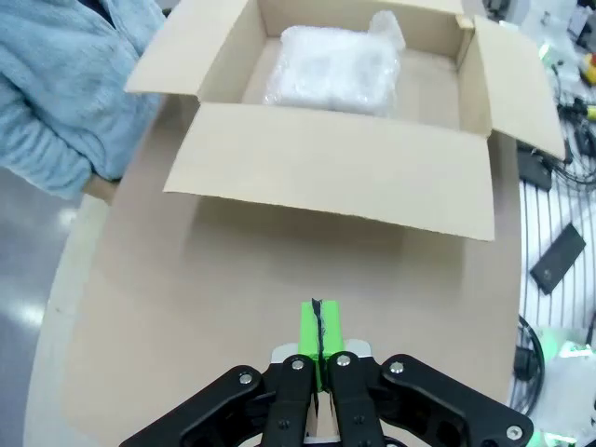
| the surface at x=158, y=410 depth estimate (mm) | 361 |
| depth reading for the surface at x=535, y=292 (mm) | 486 |
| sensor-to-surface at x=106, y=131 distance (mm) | 559 |
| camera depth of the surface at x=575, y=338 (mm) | 428 |
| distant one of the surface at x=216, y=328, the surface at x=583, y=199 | surface at x=583, y=199 |
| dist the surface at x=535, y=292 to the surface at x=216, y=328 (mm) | 532 |
